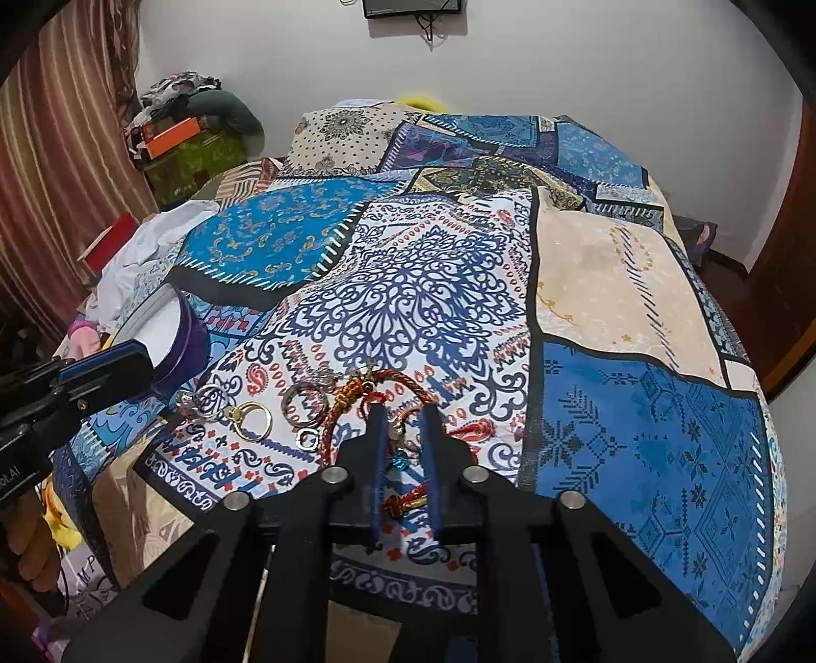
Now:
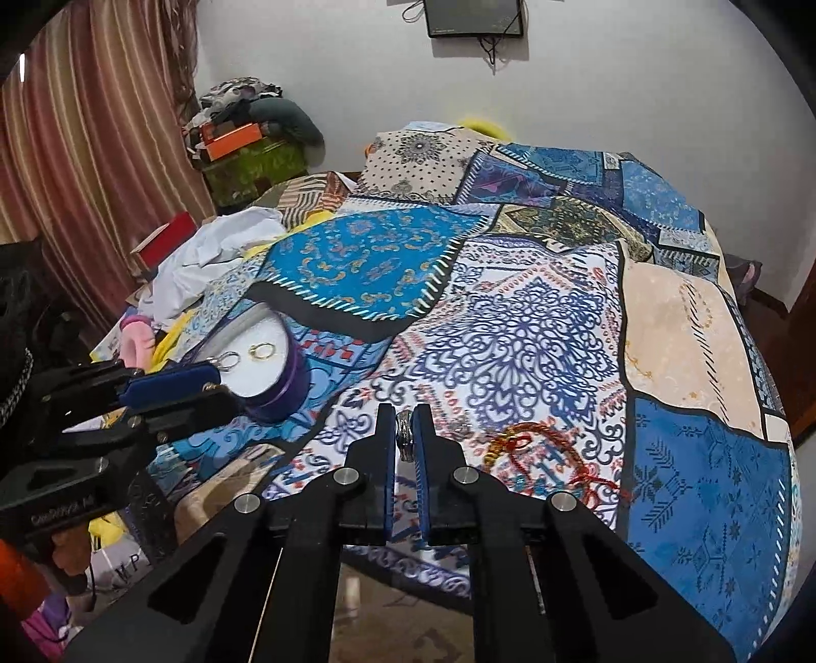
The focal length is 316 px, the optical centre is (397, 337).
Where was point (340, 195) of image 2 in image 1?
[273, 180]
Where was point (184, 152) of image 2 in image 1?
[127, 153]
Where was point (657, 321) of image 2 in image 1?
[581, 263]
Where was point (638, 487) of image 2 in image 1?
[548, 447]
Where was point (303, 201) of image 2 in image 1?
[239, 190]
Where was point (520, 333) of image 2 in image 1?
[399, 278]
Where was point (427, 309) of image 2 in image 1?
[324, 272]
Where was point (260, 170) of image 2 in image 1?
[200, 164]
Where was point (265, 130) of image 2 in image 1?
[204, 123]
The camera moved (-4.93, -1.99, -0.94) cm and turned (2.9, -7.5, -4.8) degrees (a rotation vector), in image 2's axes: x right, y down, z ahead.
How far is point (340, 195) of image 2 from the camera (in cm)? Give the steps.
Same point in image 1: (273, 180)
Lens distortion: too large to triangulate
Depth ≈ 97.3 cm
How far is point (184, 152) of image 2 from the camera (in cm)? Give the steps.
Same point in image 1: (127, 153)
Lens distortion: too large to triangulate
Depth ≈ 124.9 cm
